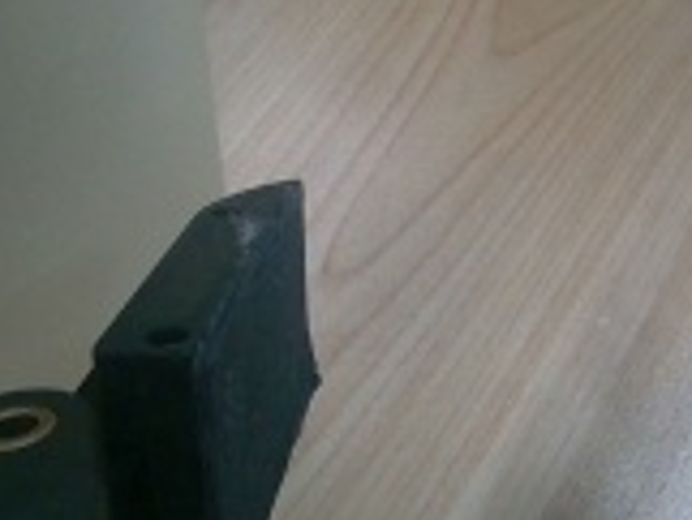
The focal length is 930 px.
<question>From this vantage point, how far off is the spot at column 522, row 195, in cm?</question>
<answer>16.0 cm.</answer>
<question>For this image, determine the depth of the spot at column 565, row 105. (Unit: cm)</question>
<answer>17.0 cm.</answer>
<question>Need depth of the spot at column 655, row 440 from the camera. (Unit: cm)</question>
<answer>13.6 cm.</answer>
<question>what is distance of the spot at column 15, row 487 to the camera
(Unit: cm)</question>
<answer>6.5 cm.</answer>
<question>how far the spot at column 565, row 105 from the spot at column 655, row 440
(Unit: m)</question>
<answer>0.066 m.</answer>
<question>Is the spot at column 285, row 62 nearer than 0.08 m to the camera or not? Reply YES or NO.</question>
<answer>NO.</answer>
